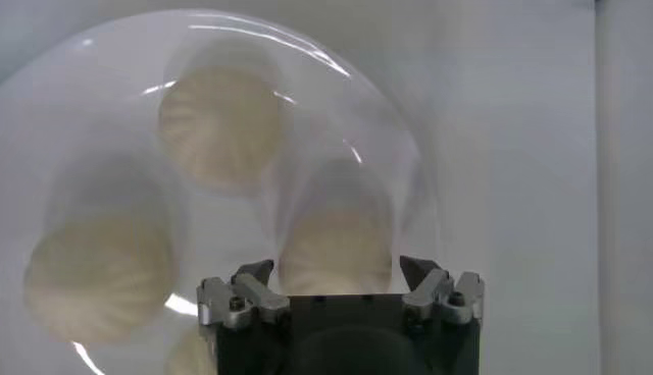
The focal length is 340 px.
Point to a baozi. Not visible? Then just say "none".
column 337, row 229
Any idea how far the point at column 317, row 110 is from the point at column 264, row 245, in cm?
10.7
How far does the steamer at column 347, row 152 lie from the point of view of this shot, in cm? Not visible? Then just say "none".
none
